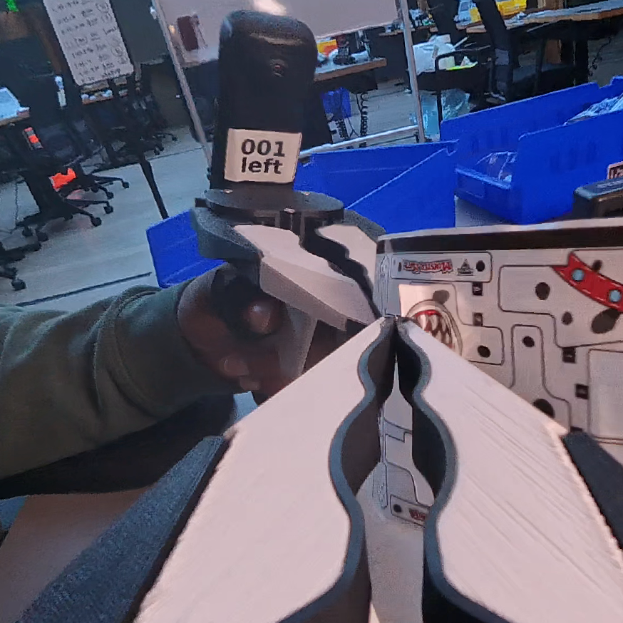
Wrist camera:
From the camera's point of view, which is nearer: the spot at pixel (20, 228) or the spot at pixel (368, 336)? The spot at pixel (368, 336).
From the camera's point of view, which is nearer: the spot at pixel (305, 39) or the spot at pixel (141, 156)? The spot at pixel (305, 39).
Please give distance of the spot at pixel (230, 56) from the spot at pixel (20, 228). 4.795m.
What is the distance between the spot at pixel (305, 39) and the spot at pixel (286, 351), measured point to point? 0.149m.
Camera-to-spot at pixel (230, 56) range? 0.293m.
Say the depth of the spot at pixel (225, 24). 0.292m.
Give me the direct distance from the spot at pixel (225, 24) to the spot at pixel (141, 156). 2.419m.
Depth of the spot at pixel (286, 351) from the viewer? 0.270m.
